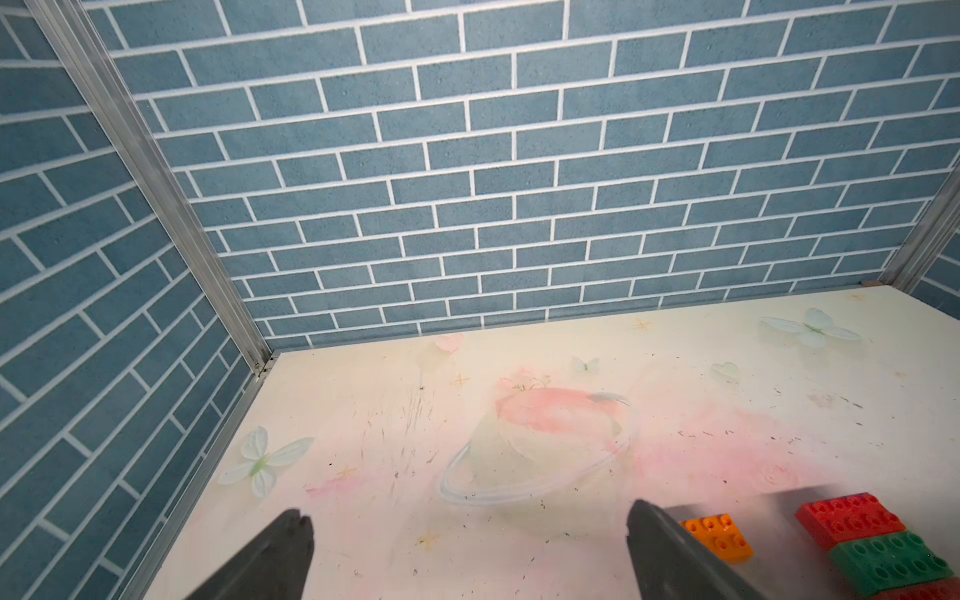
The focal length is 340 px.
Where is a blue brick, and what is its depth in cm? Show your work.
Pixel: (225, 63)
Edges: (191, 67), (356, 46)
Span in the image = sqrt((356 - 191)^2 + (67 - 46)^2) = 166 px
True span ≈ 20.0 cm
Depth = focal length * true span / span in the image = 340 * 20.0 / 166 = 41.0 cm
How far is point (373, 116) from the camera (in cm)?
43.9
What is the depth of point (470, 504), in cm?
37.1
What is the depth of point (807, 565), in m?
0.301
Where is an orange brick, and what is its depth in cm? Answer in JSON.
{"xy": [718, 534], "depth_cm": 30.2}
